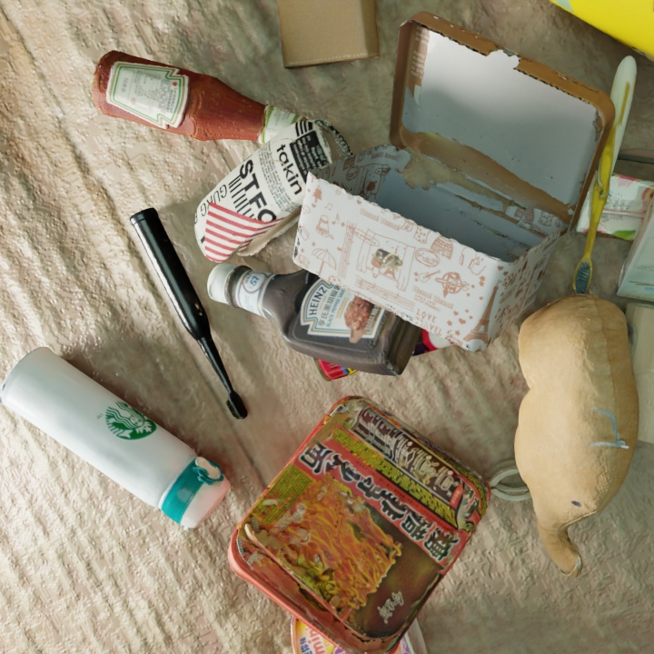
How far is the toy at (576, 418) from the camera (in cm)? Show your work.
Opposite edges: (582, 294), (571, 575)
Actual size across the line of sight ~ 22.1 cm
Size in the image = sqrt((582 - 571)**2 + (575 - 294)**2) = 281 px
Focal length ~ 830 px
Depth = focal length * actual size / size in the image = 830 * 22.1 / 281 = 65.3 cm
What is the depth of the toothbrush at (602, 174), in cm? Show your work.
Opposite edges: (630, 56), (576, 293)
Actual size across the line of sight ~ 18.6 cm
Size in the image = sqrt((630 - 576)**2 + (293 - 56)**2) = 243 px
Depth = focal length * actual size / size in the image = 830 * 18.6 / 243 = 63.5 cm
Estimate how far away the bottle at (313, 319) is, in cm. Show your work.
Opposite edges: (212, 269), (407, 364)
Actual size across the line of sight ~ 18.3 cm
Size in the image = sqrt((407 - 212)**2 + (364 - 269)**2) = 217 px
Depth = focal length * actual size / size in the image = 830 * 18.3 / 217 = 70.0 cm
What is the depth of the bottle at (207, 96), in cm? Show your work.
Opposite edges: (96, 65), (298, 120)
Actual size across the line of sight ~ 18.3 cm
Size in the image = sqrt((298 - 96)**2 + (120 - 65)**2) = 209 px
Depth = focal length * actual size / size in the image = 830 * 18.3 / 209 = 72.7 cm
